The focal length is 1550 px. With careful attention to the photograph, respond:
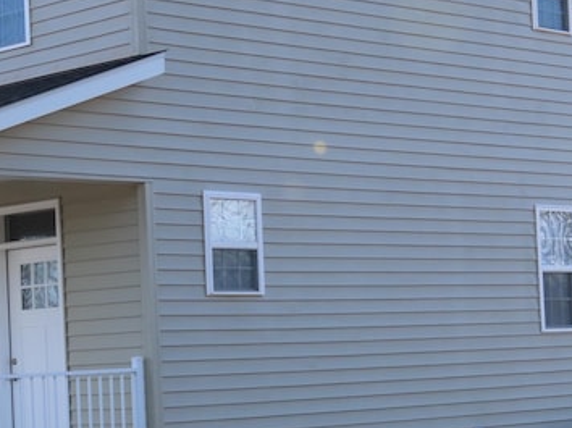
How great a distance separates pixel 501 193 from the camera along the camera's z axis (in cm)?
1661

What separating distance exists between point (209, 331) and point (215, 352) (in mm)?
199

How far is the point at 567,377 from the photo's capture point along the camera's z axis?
17.1 metres

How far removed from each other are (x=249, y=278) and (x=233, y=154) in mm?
1140

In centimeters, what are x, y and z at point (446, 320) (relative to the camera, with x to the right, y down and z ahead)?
(164, 109, 1586)

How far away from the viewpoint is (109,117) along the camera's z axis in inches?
515

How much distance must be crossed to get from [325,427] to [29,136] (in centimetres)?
418

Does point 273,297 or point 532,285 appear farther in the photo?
point 532,285

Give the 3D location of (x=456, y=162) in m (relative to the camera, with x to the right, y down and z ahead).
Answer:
(1.76, -0.53, 16.16)

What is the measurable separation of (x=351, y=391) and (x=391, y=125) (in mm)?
2728

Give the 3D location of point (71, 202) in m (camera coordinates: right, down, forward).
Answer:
(-1.93, -0.10, 13.94)

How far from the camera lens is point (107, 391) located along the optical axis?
1364cm

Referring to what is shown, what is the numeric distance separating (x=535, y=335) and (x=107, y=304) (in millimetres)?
5333

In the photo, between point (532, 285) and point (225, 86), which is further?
point (532, 285)

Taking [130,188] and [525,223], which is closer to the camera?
[130,188]

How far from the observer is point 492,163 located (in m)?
16.5

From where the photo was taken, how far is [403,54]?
51.8 feet

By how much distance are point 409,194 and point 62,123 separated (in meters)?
4.32

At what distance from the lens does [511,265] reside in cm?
1663

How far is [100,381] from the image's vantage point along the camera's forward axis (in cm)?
1305

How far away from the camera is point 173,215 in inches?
530
